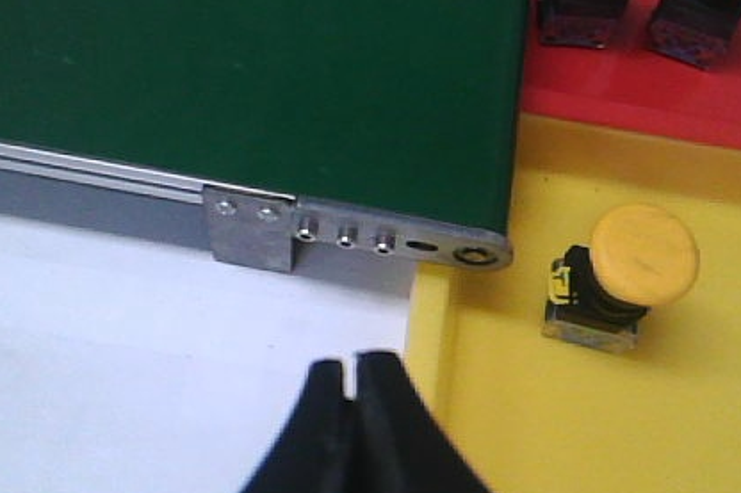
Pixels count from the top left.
**Should a person facing the camera turn left to look at the cap at 643,251?
[A] yes [B] no**
A

**If the image's left-right axis were kept as is, which side of the cap at 643,251 would the metal bracket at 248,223 be on: left or right?
[A] left [B] right**
A

**Suppose a fan blew on the metal bracket from the side that faces the centre of the picture. Which way would it get pushed, left or right?
[A] right [B] left**
B

